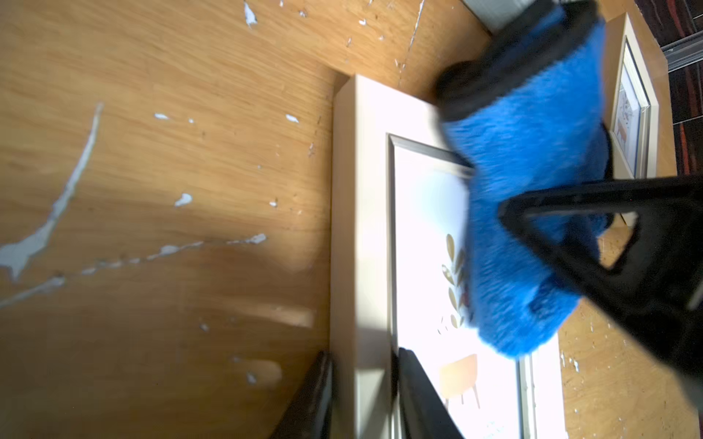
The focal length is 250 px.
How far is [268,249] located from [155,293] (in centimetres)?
3.4

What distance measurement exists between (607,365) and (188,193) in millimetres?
372

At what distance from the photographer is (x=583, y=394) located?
0.211 metres

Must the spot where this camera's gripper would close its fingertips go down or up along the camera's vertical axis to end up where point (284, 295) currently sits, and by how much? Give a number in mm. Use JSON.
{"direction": "up", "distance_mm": 24}

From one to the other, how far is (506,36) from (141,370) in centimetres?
18.7

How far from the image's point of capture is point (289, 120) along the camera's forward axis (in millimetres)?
99

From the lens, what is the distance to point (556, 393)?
0.496 feet

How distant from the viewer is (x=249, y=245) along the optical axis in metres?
0.088

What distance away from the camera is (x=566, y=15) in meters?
0.110

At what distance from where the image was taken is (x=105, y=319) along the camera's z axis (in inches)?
2.68

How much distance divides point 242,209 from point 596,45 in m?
0.161

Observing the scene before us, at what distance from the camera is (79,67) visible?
0.070 m

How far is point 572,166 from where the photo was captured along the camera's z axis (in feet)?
0.372

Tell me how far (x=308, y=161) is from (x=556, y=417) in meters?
0.201

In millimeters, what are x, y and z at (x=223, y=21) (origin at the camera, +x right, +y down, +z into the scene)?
(-48, -68, 90)

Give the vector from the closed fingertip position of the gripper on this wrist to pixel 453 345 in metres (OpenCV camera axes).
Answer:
(0.046, 0.006, 0.022)

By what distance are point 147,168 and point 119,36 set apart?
0.039m

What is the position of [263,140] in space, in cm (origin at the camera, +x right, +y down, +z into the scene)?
(-3.5, -2.8, 9.3)

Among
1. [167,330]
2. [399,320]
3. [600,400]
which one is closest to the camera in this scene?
[167,330]

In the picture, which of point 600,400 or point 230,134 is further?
point 600,400

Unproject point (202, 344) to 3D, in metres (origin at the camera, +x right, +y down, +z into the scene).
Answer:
(-0.049, 0.038, 0.078)

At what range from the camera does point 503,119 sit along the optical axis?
10.5 centimetres

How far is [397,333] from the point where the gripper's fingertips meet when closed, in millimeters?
19

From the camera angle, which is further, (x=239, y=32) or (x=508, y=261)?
(x=508, y=261)

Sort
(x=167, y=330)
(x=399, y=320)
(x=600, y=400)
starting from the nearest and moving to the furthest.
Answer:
(x=167, y=330)
(x=399, y=320)
(x=600, y=400)

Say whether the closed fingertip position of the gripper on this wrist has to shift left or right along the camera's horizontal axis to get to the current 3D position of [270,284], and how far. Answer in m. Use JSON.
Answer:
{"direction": "left", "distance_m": 0.031}
